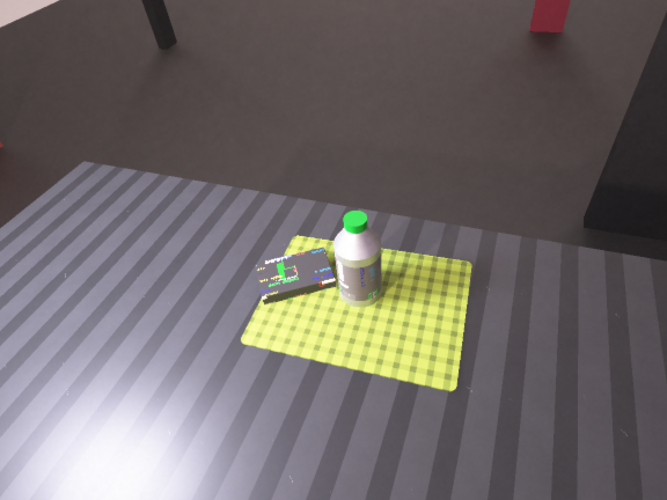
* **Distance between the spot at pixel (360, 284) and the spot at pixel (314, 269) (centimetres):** 9.9
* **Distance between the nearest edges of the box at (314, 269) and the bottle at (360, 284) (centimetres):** 0.6
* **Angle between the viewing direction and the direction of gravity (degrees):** 45
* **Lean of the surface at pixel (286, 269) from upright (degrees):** 90
